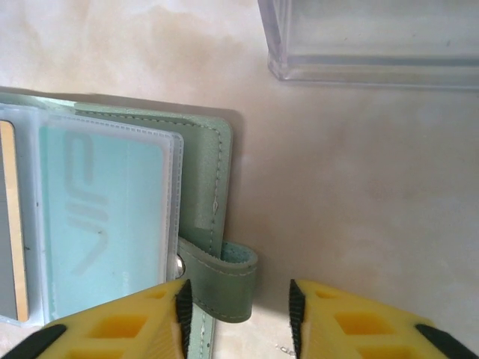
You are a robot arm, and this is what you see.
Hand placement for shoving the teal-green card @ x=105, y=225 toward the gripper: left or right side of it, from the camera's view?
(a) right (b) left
b

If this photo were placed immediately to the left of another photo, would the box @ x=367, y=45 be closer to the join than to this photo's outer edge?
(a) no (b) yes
b

